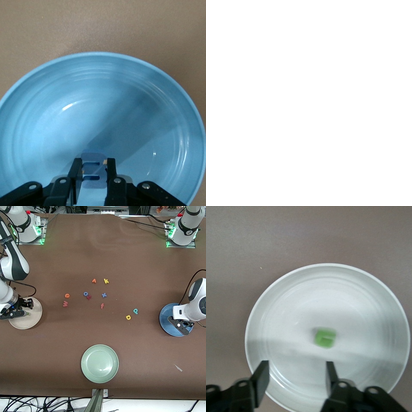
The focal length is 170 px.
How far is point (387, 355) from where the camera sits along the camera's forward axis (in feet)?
0.690

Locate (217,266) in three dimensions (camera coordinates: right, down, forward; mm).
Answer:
(-119, -55, 215)

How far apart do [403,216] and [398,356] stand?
6.65 inches

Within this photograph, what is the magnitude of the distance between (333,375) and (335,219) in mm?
175

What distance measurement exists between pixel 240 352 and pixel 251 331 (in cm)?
5.4

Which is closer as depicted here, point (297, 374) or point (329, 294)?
point (329, 294)

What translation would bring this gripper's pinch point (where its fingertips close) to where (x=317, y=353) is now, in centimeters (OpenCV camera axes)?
(2.2, 0.0, 5.9)

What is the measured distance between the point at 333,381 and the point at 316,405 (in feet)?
0.444

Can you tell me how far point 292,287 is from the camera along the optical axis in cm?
20.1

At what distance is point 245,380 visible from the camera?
11.9cm

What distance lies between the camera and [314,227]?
0.662 feet

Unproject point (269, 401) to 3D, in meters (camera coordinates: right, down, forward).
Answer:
(-0.059, 0.138, 0.245)

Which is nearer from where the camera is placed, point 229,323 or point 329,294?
point 329,294

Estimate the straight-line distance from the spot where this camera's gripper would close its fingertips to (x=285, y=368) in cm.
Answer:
7.0

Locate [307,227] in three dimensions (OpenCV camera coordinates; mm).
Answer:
(-1, -99, 202)

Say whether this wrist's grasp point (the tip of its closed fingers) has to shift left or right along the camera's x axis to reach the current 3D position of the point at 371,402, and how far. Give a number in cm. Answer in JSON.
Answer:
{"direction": "right", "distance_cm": 4.8}

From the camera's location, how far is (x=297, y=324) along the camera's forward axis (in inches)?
8.50

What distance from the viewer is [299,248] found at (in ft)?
0.678

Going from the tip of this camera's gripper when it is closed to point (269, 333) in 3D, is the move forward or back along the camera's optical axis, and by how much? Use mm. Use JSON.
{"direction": "forward", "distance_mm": 52}

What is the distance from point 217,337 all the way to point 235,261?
0.354ft

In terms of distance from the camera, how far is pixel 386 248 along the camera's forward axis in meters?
0.202

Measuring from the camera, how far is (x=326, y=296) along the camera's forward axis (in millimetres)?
208

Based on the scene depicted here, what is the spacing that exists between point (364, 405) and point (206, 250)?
0.790 ft

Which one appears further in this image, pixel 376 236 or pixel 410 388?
pixel 410 388

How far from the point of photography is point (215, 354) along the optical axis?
0.774 ft
